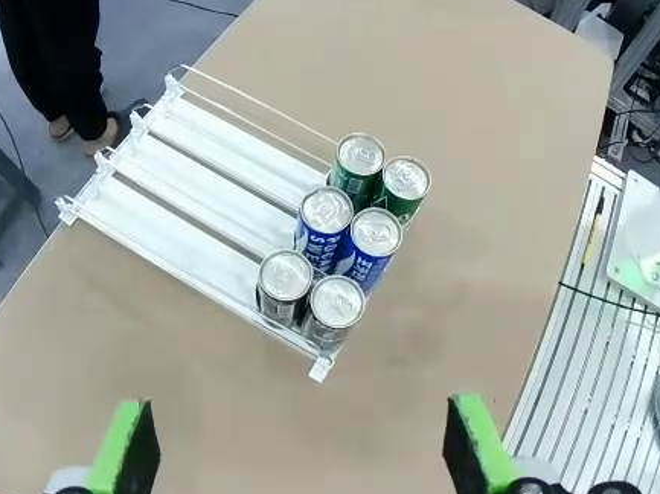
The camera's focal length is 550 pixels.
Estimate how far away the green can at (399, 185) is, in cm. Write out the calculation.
True size ≈ 4.8 cm
Endpoints: (382, 175), (423, 199)
Size in the image = √((423 − 382)² + (199 − 175)²) = 48 px
Distance from the camera = focal length × true size / size in the image = 550 × 4.8 / 48 = 55.0 cm
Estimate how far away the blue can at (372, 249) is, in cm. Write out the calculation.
True size ≈ 4.7 cm
Endpoints: (347, 234), (389, 259)
Size in the image = √((389 − 347)² + (259 − 234)²) = 49 px
Distance from the camera = focal length × true size / size in the image = 550 × 4.7 / 49 = 52.8 cm
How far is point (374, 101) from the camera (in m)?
0.766
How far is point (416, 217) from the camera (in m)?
0.697
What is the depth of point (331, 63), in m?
0.789
